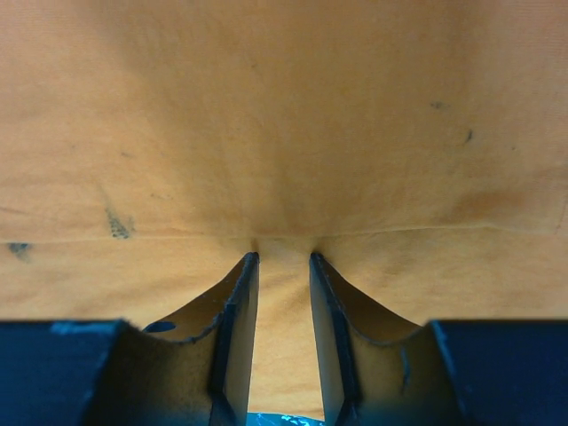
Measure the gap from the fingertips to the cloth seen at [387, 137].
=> Roughly 0.068m.
